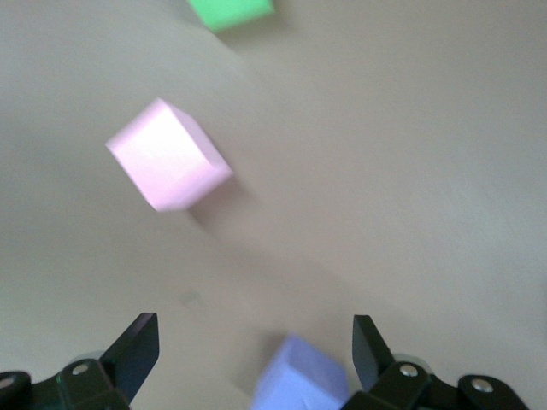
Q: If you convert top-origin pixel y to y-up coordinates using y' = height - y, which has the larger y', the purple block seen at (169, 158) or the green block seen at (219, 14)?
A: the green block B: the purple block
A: A
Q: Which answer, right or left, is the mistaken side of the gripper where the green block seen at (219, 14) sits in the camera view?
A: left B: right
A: B
